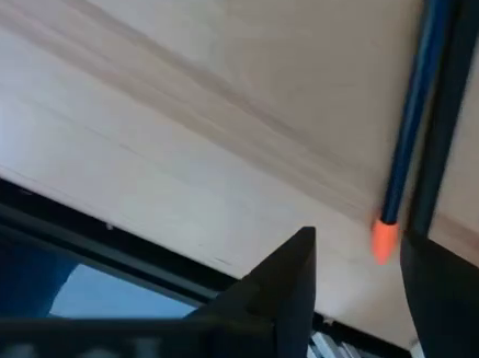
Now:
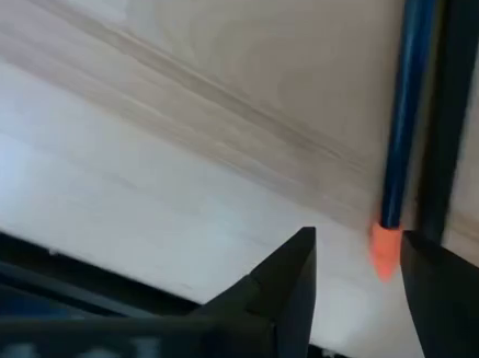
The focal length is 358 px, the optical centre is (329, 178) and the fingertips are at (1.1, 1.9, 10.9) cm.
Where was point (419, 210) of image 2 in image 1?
[410, 210]
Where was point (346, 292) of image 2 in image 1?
[347, 270]
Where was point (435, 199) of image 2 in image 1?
[424, 203]
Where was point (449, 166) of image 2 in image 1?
[437, 180]
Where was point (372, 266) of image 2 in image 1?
[371, 253]
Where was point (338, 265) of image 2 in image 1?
[340, 248]
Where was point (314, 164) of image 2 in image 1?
[327, 168]
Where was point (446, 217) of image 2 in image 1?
[432, 217]
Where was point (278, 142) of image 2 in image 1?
[299, 149]
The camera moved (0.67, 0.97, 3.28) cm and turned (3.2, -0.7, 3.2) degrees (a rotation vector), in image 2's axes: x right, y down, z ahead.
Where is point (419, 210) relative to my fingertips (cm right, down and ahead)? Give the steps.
Match in image 1: (410, 210)
Lens distortion: small
Without the rotation = (410, 210) rotated by (-3.2, 0.7, -3.2) degrees = (417, 226)
Parallax in y = 226 − 210 = 16 px
Pixels from centre = 226 − 178 = 48 px
Depth = (focal length × move down − pixels from centre × move ahead) ÷ parallax = (358 × 0.97 − 48 × 3.28) ÷ 16 = (347.26 − 157.44) ÷ 16 = 189.82 ÷ 16 = 11.9 cm
Right of the camera = (x − centre x) × depth ÷ focal length = (419 − 329) × 11.9 ÷ 358 = 3.0 cm
Down from the camera = (y − centre y) × depth ÷ focal length = (210 − 178) × 11.9 ÷ 358 = 1.1 cm
From the fingertips = (right, down, depth) − fingertips = (3.0, 1.1, 11.9) − (1.1, 1.9, 10.9) = (1.9, -0.8, 1.0) cm
Between the fingers? maybe
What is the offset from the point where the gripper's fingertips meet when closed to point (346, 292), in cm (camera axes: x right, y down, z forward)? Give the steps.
Match in image 1: (347, 270)
Lens distortion: small, but the parallax is too slight for a reliable depth
Depth ≈ 15.8 cm
Right of the camera = (x − centre x) × depth ÷ focal length = (346 − 329) × 15.8 ÷ 358 = 0.8 cm
Down from the camera = (y − centre y) × depth ÷ focal length = (292 − 178) × 15.8 ÷ 358 = 5.0 cm
From the fingertips = (right, down, depth) − fingertips = (0.8, 5.0, 15.8) − (1.1, 1.9, 10.9) = (-0.3, 3.1, 4.9) cm
Between the fingers? no
